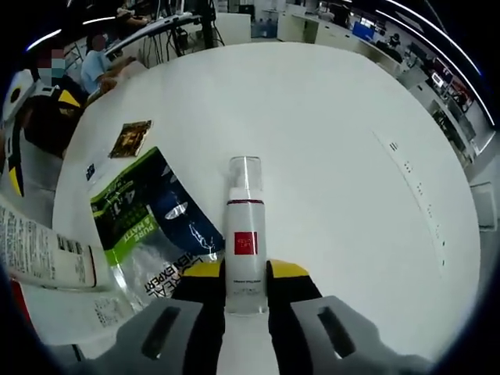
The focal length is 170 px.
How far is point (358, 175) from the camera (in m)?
0.157
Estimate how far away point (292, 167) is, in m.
0.161
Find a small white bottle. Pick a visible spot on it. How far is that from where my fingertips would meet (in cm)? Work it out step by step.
Where the fingertips would meet: at (261, 255), depth ≈ 12.8 cm
Small white bottle: at (245, 228), depth ≈ 11.2 cm
Forward = object depth − fingertip depth = 11.2 − 12.8 = -1.6 cm
Right of the fingertips ≈ -1.3 cm
Down from the fingertips ≈ -2.7 cm
Distance = √(forward² + right² + down²) = √((-1.6)² + (-1.3)² + (-2.7)²) = 3.4 cm
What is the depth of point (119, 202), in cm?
14.1
